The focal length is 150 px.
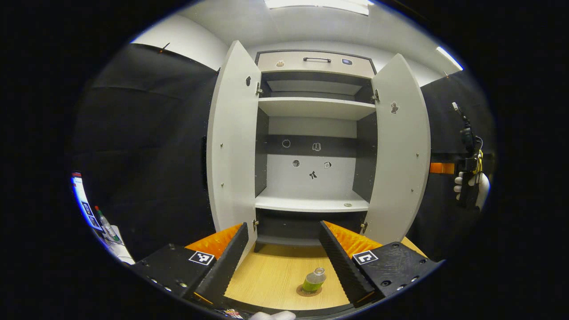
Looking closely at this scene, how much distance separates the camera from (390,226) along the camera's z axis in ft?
1.027

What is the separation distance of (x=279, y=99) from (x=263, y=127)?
0.212 metres

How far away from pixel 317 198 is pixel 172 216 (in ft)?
3.059

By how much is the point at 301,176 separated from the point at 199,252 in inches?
28.29

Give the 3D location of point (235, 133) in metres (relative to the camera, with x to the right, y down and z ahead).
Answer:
(-0.133, -0.086, 0.344)

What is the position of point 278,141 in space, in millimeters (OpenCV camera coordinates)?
(-45, -130, 754)

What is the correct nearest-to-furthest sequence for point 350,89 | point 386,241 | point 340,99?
point 386,241, point 350,89, point 340,99

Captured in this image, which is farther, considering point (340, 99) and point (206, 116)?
point (206, 116)

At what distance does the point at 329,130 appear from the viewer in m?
0.730

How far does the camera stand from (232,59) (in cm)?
24.4

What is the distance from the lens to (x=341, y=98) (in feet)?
2.267

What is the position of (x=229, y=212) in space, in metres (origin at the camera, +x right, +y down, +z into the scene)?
(-0.146, 0.142, 0.325)

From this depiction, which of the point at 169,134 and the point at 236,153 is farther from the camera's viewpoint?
the point at 169,134

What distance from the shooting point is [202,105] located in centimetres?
85.5

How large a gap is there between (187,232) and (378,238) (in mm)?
1175

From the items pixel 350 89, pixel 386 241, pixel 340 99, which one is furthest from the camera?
pixel 340 99

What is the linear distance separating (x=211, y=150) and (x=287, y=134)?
535 mm

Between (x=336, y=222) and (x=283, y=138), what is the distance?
603mm

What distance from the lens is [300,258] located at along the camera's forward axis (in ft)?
1.801

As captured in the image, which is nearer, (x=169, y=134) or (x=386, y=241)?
(x=386, y=241)

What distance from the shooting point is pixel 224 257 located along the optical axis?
2.97 inches

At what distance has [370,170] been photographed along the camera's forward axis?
54.3 centimetres

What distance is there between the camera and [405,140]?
0.970ft
